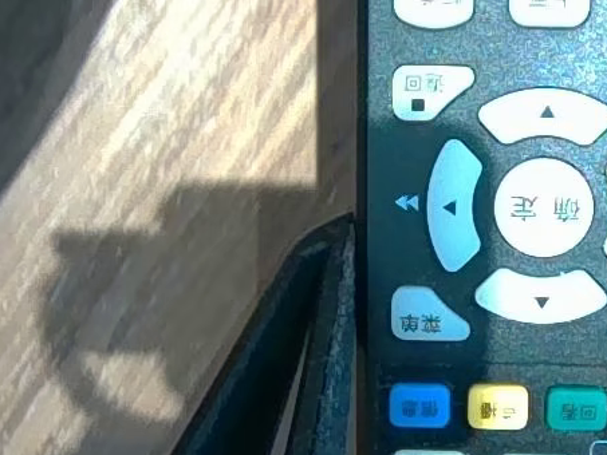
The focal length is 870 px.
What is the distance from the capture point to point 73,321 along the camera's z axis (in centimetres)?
18.4

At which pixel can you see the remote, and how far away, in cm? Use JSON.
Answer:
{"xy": [547, 186], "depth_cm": 10.2}

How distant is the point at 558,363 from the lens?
10.3 centimetres

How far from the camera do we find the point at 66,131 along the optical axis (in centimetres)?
17.9

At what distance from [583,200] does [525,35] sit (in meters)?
0.02

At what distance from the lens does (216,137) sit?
18.1 centimetres

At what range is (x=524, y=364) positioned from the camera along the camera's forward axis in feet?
0.34

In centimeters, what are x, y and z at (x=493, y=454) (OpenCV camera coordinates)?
(2.4, 2.8, 10.5)

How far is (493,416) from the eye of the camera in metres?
0.10

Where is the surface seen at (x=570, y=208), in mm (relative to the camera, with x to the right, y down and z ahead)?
(32, -2, 102)

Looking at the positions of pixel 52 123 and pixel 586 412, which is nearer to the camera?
pixel 586 412

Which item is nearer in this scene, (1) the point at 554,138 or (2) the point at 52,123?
(1) the point at 554,138

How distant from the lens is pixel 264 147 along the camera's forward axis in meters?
0.18

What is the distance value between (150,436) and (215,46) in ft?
0.27

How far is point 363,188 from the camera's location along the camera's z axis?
0.354 feet

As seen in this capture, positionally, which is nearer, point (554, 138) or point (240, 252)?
point (554, 138)

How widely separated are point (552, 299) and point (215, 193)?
0.309ft

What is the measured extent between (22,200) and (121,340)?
0.03 metres
